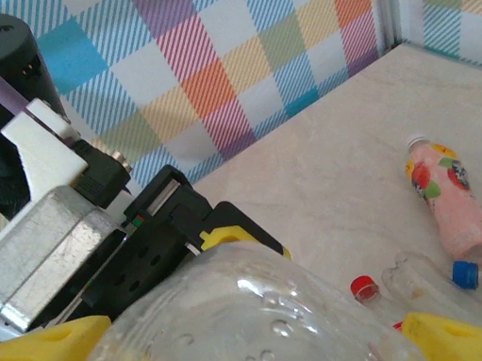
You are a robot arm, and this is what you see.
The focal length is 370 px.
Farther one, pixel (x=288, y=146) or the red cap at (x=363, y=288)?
Pixel (x=288, y=146), I'd say.

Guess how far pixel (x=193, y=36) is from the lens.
Close to 65.2 centimetres.

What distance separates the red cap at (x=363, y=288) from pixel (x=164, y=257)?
Best guess: 32.7 centimetres.

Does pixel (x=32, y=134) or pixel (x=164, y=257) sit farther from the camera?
The farther one is pixel (x=164, y=257).

